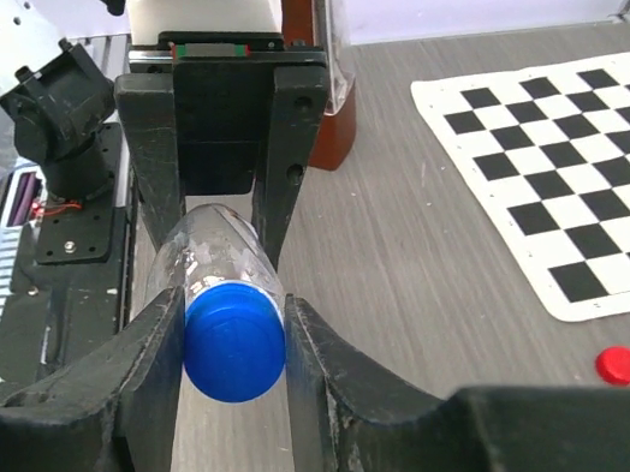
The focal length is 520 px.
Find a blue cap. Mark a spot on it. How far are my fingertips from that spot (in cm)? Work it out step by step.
Where the fingertips would meet: pixel (232, 305), depth ≈ 14.9 cm
Blue cap: pixel (235, 350), depth ≈ 14.3 cm
Forward = object depth − fingertip depth = 14.3 − 14.9 = -0.6 cm
Right of the fingertips ≈ 0.1 cm
Down from the fingertips ≈ 1.2 cm
Straight-line distance = √(forward² + right² + down²) = √((-0.6)² + 0.1² + 1.2²) = 1.3 cm
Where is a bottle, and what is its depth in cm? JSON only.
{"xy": [209, 257], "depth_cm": 17.8}
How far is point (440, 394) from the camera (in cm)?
38.6
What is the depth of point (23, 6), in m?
0.411
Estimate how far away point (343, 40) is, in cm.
49.3
